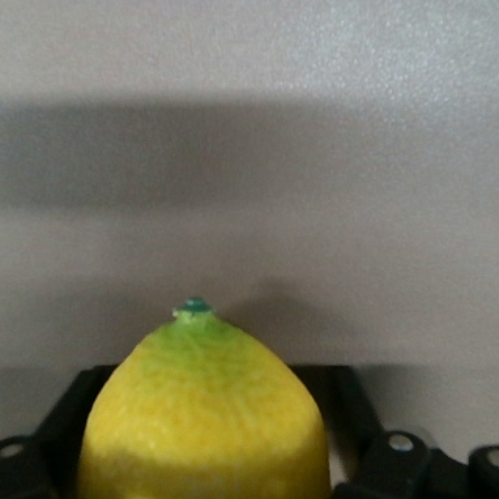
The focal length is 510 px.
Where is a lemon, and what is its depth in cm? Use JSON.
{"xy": [204, 423], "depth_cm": 10.0}
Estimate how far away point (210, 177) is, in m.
0.132
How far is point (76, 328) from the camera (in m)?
0.142
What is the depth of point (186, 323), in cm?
12.1
